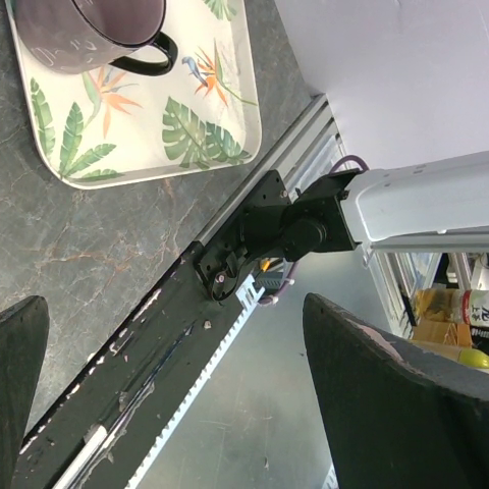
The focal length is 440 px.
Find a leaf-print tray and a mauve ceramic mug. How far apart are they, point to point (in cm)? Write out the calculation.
Leaf-print tray: at (128, 127), depth ≈ 42.0 cm
Mauve ceramic mug: at (80, 35), depth ≈ 30.0 cm
Offset in the image plane ≈ 3.7 cm
Depth offset = 42.0 - 30.0 = 12.0 cm
Straight-line distance = sqrt(offset in the image plane^2 + depth offset^2) = sqrt(3.7^2 + 12.0^2) = 12.6 cm
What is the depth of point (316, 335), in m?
0.132
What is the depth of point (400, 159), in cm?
70.3
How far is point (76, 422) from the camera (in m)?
0.381
